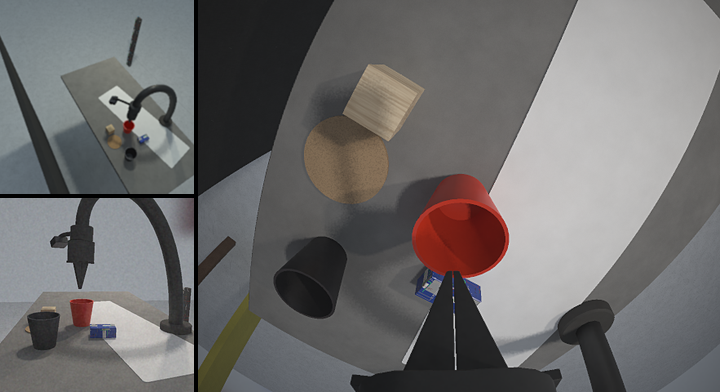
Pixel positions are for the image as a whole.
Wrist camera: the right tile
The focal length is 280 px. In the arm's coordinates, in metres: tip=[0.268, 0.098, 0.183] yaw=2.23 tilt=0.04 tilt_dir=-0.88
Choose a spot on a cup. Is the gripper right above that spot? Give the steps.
Cup: at (460, 228)
Where the gripper would land: (456, 198)
Gap right in the image ≈ 0.005 m
Gap up in the image ≈ -0.028 m
Image right, in the arm's axes = (cos(yaw), sin(yaw)) = (cos(2.23), sin(2.23)) = (-0.612, 0.790)
Image up, in the arm's axes = (-sin(yaw), cos(yaw)) = (-0.790, -0.612)
Move = gap right × image right + gap up × image up = 0.005 × (-0.612, 0.790) + (-0.028) × (-0.790, -0.612) = (0.019, 0.021) m
Target = tip + move = (0.268, 0.098) + (0.019, 0.021) = (0.287, 0.119) m
Distance to move = √(0.019² + 0.021²) = 0.028 m
Lined up (within 0.02 m)? 0.028 ≥ 0.02, so no
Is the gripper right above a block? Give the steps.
Block: at (382, 100)
Where the gripper would land: (456, 198)
Gap right in the image ≈ -0.053 m
Gap up in the image ≈ 0.100 m
Image right, in the arm's axes = (cos(yaw), sin(yaw)) = (cos(2.23), sin(2.23)) = (-0.612, 0.790)
Image up, in the arm's axes = (-sin(yaw), cos(yaw)) = (-0.790, -0.612)
Move = gap right × image right + gap up × image up = -0.053 × (-0.612, 0.790) + 0.100 × (-0.790, -0.612) = (-0.047, -0.103) m
Target = tip + move = (0.268, 0.098) + (-0.047, -0.103) = (0.221, -0.005) m
Distance to move = √((-0.047)² + (-0.103)²) = 0.113 m
Lined up (within 0.02 m)? 0.113 ≥ 0.02, so no
